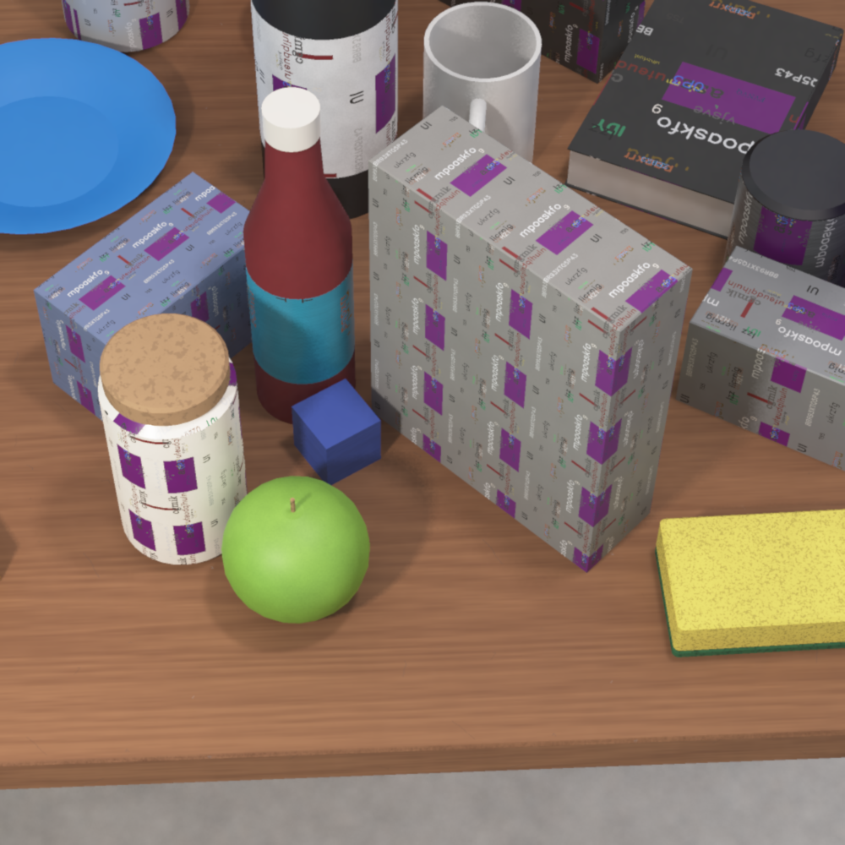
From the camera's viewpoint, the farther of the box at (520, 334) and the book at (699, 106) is the book.
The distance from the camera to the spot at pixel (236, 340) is 123.8 centimeters.
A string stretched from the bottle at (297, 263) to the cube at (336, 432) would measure 11.3 centimeters.
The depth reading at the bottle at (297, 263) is 110.3 centimeters.
